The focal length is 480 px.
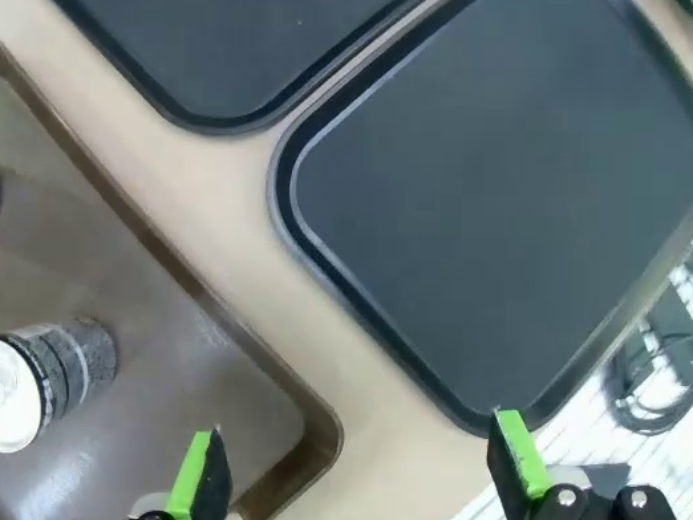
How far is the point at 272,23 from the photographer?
0.955 feet

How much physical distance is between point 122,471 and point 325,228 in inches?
8.49

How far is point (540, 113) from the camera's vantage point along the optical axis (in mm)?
314

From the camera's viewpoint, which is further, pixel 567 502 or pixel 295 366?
pixel 295 366

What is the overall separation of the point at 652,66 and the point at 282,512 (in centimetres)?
44.4

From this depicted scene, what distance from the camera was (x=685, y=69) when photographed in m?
0.328

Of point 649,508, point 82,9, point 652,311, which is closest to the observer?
point 649,508

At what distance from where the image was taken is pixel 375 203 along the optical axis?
11.85 inches

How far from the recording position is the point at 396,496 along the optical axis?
12.11 inches

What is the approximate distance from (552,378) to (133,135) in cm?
33.3

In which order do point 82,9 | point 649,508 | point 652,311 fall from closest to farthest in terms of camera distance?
point 649,508 < point 82,9 < point 652,311

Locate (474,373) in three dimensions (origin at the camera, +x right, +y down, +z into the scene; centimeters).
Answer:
(8.7, 7.6, 31.1)

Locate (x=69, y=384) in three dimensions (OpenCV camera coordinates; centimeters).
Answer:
(-13.2, 5.8, 19.8)

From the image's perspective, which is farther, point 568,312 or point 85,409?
point 568,312

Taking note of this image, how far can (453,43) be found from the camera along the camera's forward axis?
0.305m

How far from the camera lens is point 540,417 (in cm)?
31.0

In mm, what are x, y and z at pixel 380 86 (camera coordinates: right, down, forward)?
(22, -113, 300)

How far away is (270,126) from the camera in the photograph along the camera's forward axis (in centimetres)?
29.3

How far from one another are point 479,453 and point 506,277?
0.125 meters

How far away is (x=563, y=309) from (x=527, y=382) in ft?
0.190

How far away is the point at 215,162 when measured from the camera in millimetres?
291

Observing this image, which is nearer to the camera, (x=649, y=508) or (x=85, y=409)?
(x=649, y=508)

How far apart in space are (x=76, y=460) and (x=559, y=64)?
0.450 metres
